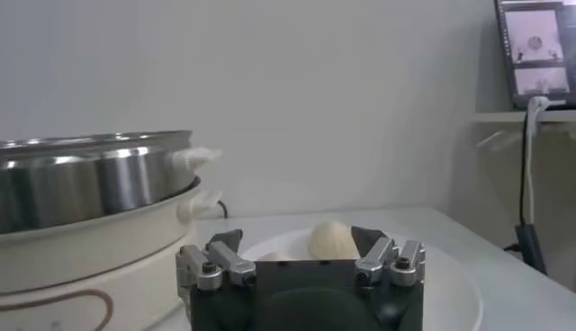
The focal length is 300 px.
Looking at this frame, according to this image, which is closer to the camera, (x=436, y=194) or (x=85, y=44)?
(x=85, y=44)

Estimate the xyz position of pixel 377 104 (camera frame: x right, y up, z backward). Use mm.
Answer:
(212, 160, -718)

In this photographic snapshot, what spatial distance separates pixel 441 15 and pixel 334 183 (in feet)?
1.544

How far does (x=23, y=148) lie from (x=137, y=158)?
88mm

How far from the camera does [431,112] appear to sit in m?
0.739

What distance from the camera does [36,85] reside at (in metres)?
0.604

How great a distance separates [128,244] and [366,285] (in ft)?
0.839

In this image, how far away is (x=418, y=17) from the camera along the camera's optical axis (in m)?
0.688

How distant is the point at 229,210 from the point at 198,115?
237 mm

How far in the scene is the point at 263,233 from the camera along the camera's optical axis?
615 mm

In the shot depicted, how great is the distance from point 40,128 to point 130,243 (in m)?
0.522

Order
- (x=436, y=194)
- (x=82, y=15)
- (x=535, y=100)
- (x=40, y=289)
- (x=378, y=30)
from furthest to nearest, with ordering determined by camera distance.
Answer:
1. (x=436, y=194)
2. (x=378, y=30)
3. (x=82, y=15)
4. (x=535, y=100)
5. (x=40, y=289)

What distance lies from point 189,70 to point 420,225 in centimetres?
60.2

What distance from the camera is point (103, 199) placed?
278mm

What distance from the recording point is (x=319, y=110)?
2.309 ft

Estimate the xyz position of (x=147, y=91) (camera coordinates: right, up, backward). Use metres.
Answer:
(-0.311, 0.173, -0.640)

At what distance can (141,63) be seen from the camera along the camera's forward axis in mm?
624

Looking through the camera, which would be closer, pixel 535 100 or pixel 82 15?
pixel 535 100

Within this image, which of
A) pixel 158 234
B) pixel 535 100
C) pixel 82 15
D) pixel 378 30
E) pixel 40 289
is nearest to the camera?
pixel 40 289

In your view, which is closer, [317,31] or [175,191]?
[175,191]

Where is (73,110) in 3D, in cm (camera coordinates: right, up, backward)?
(-46.2, 12.9, -62.6)

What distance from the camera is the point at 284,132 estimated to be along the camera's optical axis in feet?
2.311

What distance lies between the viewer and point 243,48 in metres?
0.652
